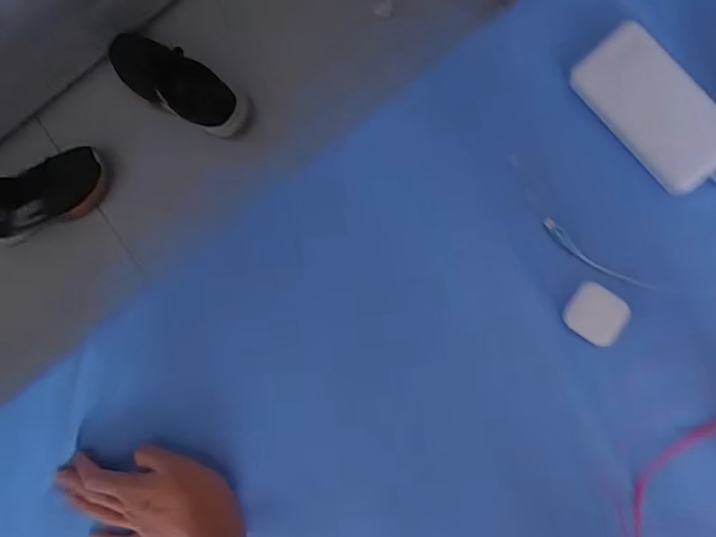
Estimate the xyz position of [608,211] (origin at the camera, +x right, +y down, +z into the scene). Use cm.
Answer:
(21.6, -4.9, 44.2)

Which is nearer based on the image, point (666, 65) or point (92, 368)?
point (666, 65)

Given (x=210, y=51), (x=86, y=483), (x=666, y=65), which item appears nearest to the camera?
(x=666, y=65)

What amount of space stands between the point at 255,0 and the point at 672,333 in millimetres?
831

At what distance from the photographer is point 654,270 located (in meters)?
0.426

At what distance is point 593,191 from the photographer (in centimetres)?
44.7

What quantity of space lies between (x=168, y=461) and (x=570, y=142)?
0.443m

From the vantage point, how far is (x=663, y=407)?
1.375 ft

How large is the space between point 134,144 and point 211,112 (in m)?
0.176

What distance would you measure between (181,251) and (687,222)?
0.462m

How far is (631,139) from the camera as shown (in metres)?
0.428

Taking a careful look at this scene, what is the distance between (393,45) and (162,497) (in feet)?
2.278

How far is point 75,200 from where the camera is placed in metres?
1.016

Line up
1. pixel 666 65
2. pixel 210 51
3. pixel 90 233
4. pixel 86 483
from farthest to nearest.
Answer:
1. pixel 90 233
2. pixel 210 51
3. pixel 86 483
4. pixel 666 65

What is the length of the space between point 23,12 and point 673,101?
954mm

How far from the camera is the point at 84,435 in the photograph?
0.523 m

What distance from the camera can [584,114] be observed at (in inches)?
17.68

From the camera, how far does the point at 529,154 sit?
0.462 meters

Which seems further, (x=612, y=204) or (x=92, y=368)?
(x=92, y=368)

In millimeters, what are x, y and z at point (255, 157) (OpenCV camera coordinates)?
(-190, -209, 1018)

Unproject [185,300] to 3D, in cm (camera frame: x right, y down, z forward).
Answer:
(-16.3, 3.0, 52.0)

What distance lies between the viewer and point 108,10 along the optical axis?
3.036ft

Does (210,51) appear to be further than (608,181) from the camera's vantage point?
Yes
